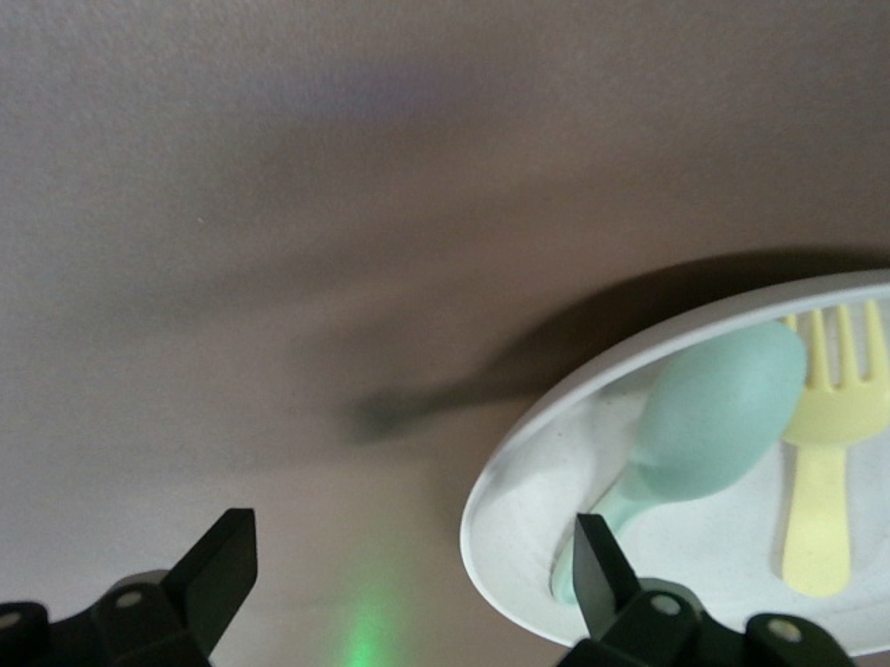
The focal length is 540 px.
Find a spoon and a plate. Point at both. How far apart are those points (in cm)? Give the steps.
Spoon: pixel (721, 403), depth ≈ 13.7 cm
Plate: pixel (715, 545), depth ≈ 20.9 cm
Difference across the image ≈ 7.3 cm
Depth difference = 20.9 − 13.7 = 7.2 cm
Total distance = √(difference across the image² + depth difference²) = √(7.3² + 7.2²) = 10.3 cm
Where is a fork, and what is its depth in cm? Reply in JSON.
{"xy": [839, 416], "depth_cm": 14.3}
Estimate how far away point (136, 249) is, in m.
0.14
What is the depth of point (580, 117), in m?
0.11
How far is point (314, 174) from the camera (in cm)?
12.4
